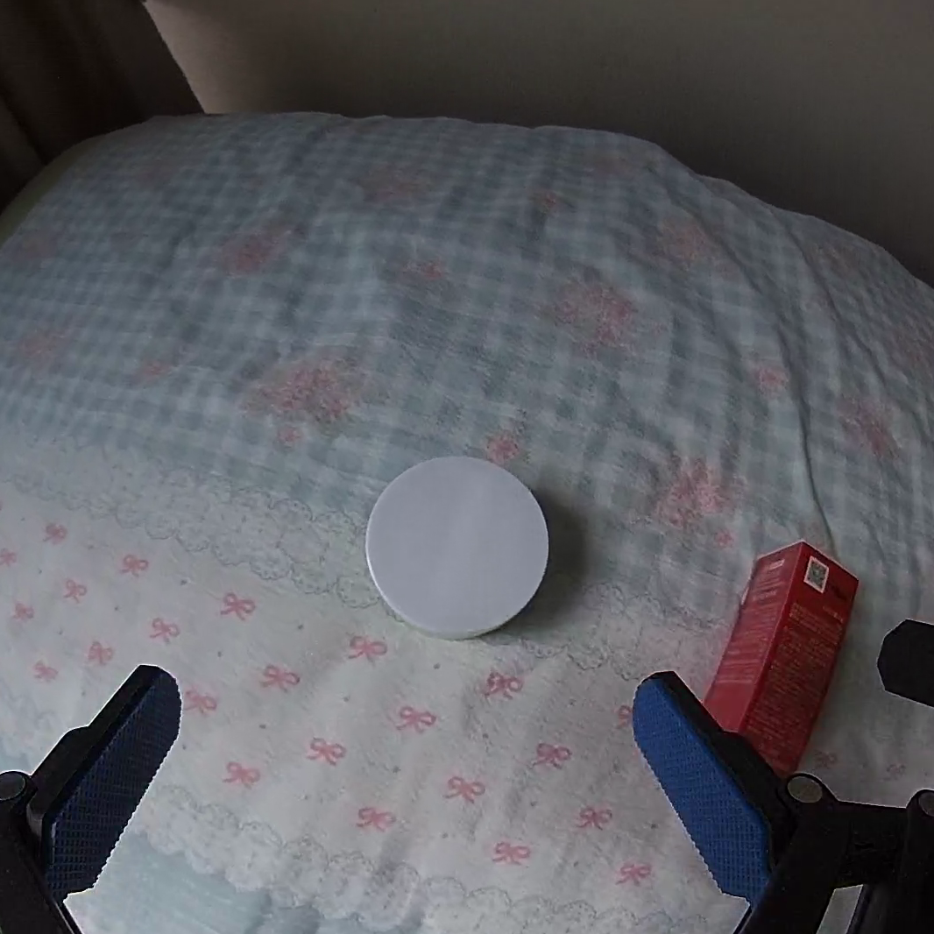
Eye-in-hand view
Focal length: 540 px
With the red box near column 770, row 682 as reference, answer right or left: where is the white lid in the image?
left

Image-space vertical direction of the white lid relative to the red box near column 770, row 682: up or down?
up

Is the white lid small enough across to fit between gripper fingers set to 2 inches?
no

